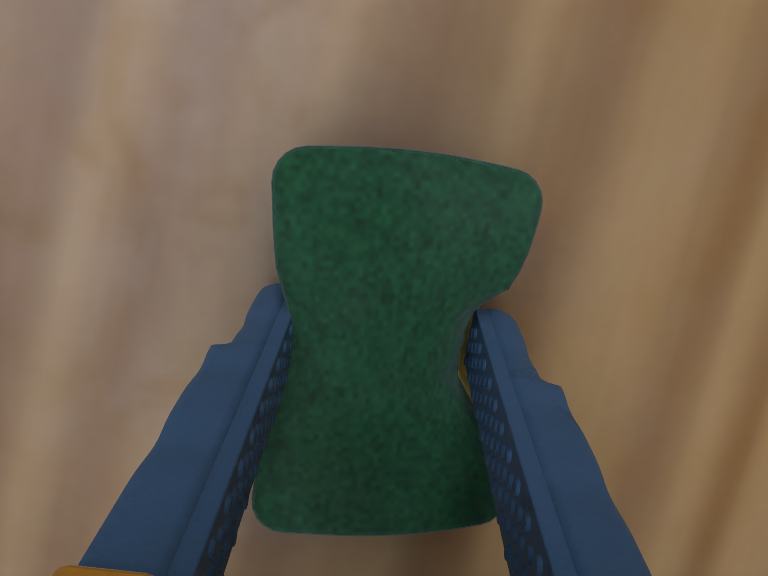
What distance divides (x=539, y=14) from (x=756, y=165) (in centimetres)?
8.6

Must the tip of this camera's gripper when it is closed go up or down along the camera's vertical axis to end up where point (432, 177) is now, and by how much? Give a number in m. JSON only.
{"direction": "up", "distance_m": 0.036}

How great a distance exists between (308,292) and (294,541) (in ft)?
0.283

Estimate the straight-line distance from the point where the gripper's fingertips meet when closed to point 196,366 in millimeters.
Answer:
55

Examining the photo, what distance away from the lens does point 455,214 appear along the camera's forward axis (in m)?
0.146

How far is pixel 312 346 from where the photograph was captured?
0.480 feet

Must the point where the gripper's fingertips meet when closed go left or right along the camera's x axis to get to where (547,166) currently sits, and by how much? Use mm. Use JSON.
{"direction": "right", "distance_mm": 48}

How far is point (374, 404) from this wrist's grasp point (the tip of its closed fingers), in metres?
0.026

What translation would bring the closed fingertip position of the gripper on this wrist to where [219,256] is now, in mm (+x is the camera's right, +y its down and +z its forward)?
(-46, -19, 2)

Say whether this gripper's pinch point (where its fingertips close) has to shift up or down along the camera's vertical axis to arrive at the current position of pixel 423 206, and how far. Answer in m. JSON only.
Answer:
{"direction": "up", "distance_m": 0.029}

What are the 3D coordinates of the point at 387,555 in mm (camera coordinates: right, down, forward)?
(1, 83, 191)

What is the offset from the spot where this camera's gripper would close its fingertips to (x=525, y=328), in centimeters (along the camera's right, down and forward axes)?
(4.3, 0.2, 2.1)

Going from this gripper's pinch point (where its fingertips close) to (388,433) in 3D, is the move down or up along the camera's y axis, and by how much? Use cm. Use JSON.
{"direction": "down", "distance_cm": 2.6}

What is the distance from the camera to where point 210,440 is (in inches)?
3.87

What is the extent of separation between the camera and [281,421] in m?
0.148

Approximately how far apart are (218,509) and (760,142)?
194 mm

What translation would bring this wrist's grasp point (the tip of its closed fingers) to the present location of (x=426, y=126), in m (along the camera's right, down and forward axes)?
(0.012, -0.056, 0.007)

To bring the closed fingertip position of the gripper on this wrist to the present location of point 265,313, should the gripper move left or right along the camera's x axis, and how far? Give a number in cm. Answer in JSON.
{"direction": "left", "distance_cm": 2.8}

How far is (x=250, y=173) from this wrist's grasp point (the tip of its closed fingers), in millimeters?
55

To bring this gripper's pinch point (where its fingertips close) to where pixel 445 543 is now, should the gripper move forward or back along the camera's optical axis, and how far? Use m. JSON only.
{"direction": "forward", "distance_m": 0.026}
